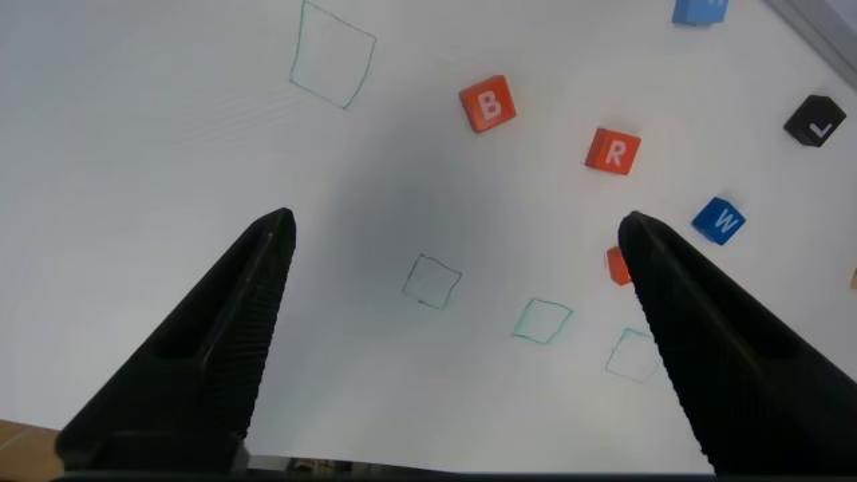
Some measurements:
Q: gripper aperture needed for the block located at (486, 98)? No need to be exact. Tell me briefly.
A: From the image, the width of the block located at (486, 98) is estimated at 3 cm.
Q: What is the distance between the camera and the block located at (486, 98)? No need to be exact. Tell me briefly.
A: The estimated depth of the block located at (486, 98) from the camera is 29 cm.
